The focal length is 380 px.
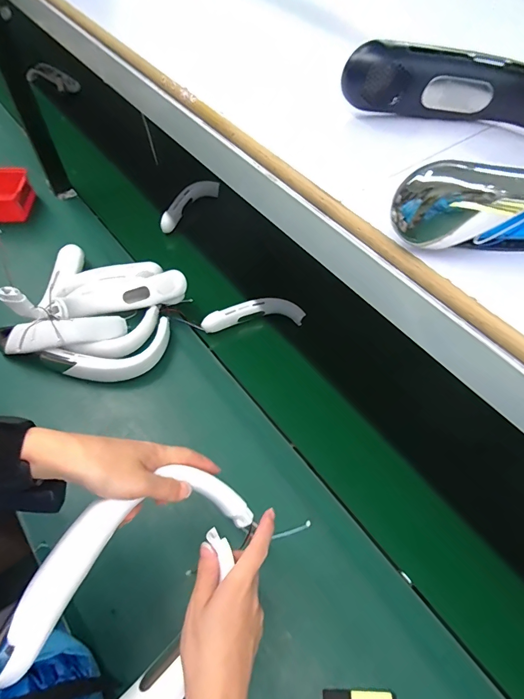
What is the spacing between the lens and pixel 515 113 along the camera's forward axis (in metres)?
0.329

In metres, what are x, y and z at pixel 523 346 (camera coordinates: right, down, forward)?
(0.147, -0.002, 0.214)

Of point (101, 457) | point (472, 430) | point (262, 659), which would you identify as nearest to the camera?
point (101, 457)

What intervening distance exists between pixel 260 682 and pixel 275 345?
576mm

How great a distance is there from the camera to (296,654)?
0.495m

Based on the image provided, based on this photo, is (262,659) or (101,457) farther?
(262,659)

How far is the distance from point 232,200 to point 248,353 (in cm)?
42.8

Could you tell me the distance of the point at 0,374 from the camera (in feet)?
2.336

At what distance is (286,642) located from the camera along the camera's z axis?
505 millimetres

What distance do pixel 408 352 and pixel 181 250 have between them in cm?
61.2

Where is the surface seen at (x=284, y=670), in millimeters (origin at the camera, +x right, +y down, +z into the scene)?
(29, 409, 484)

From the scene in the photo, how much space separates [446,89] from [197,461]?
1.332 feet

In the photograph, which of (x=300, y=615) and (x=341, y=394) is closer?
(x=300, y=615)

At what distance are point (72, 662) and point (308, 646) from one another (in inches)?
11.58

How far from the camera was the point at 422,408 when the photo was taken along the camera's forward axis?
0.824m

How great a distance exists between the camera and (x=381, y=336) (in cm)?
84.3

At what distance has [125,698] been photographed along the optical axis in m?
0.325

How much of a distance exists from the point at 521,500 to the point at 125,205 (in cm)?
105.5

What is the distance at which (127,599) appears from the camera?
521 mm

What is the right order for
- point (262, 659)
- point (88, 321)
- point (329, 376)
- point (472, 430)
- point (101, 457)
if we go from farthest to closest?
point (329, 376)
point (472, 430)
point (88, 321)
point (262, 659)
point (101, 457)

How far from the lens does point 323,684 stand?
47.8cm

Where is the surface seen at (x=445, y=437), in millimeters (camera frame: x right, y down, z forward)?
(382, 182, 793)

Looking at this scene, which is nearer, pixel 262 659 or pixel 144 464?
pixel 144 464
